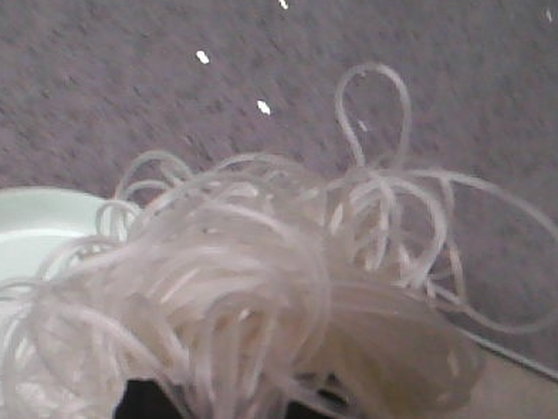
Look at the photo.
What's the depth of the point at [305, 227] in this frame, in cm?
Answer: Depth: 14.0cm.
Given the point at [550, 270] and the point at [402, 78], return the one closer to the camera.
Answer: Pretty sure it's the point at [550, 270].
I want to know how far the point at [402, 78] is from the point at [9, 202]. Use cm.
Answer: Just about 21.1cm.
